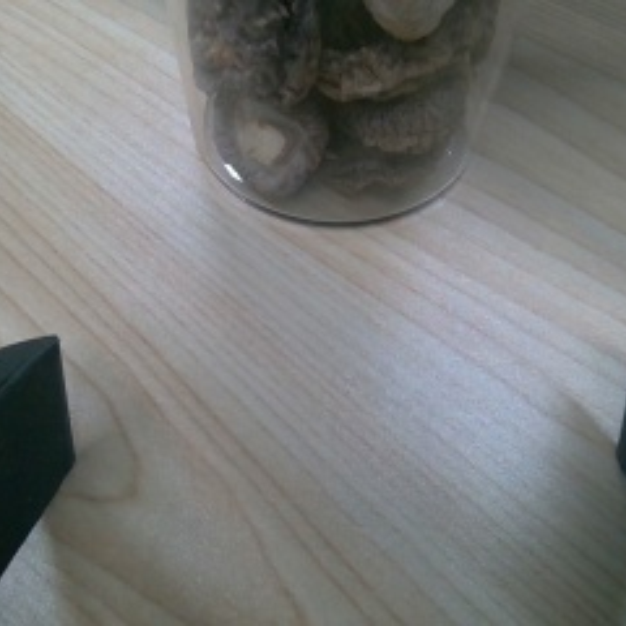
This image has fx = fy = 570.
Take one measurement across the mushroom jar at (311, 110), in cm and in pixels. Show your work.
Actual size ≈ 5.5 cm
Edge pixels: (191, 110), (481, 110)
Size in pixels = 481 − 191 = 290 px
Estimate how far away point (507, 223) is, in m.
0.12
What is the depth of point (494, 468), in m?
0.10
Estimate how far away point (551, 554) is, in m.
0.09
